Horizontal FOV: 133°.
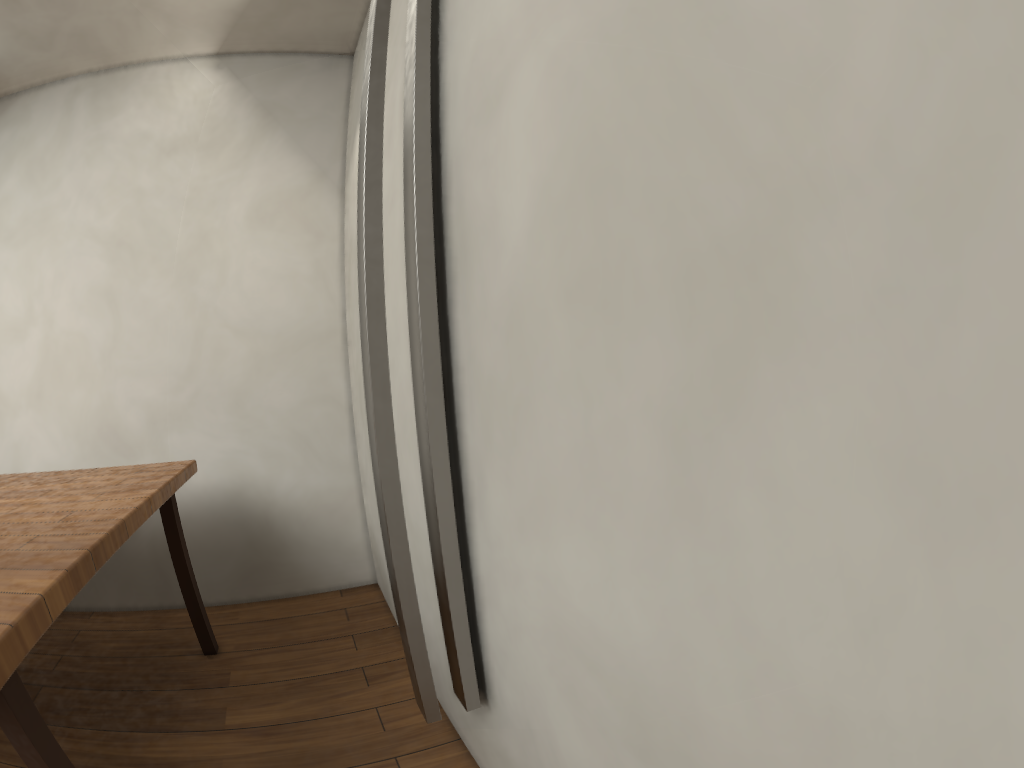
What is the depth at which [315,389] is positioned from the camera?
187.5cm

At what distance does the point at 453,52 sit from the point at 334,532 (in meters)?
1.977

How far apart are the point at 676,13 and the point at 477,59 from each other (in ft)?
1.266

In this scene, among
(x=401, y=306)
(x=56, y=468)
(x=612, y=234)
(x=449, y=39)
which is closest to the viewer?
(x=612, y=234)

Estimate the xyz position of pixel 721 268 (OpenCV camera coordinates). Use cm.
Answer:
(12.7, -7.0, 23.9)

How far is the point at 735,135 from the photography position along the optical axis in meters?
0.210

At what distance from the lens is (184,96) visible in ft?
4.795

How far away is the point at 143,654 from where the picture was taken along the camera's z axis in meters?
1.099

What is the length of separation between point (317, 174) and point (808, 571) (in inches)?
90.13

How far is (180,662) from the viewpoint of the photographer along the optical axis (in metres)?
1.125

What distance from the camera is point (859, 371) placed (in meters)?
0.168

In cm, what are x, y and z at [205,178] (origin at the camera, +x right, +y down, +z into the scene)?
(-145.9, -97.8, 157.8)

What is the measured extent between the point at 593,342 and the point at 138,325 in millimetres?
2084

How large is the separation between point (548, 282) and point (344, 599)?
1975 mm

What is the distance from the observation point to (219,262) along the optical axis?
1.646 metres

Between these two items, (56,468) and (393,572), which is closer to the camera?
(393,572)

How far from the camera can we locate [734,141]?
8.36 inches

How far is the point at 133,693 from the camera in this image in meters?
0.863

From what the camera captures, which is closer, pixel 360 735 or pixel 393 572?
pixel 393 572

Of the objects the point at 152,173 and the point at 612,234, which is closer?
the point at 612,234

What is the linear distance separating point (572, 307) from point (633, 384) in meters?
0.098

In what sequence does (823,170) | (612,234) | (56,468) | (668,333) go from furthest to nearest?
1. (56,468)
2. (612,234)
3. (668,333)
4. (823,170)

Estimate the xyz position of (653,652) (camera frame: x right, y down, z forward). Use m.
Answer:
(0.119, 0.225, 0.309)
